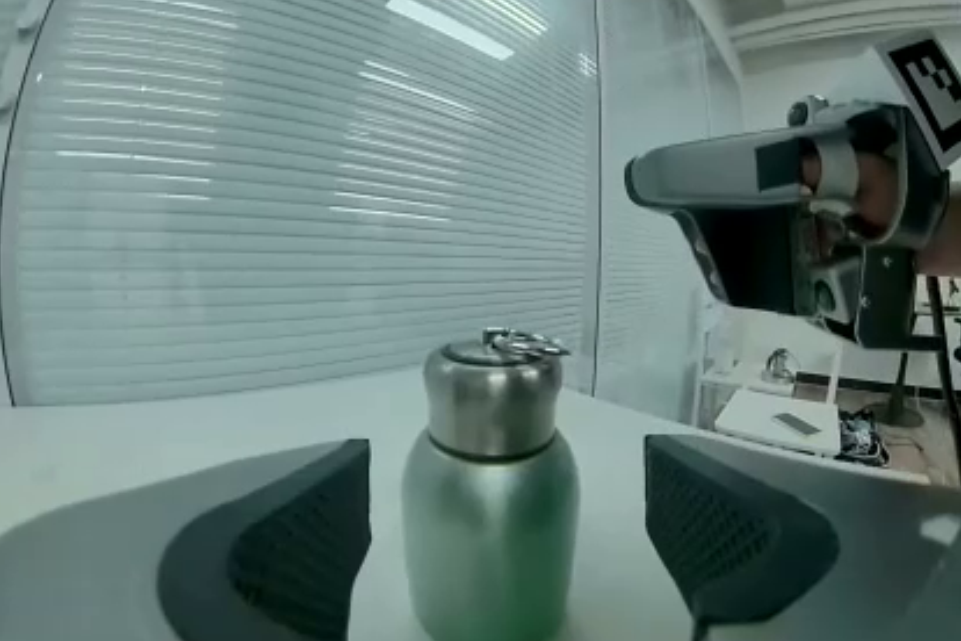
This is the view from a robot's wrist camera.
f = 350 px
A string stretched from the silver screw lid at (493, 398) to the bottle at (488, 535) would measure 0.054 m.
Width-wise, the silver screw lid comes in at 0.049 m.
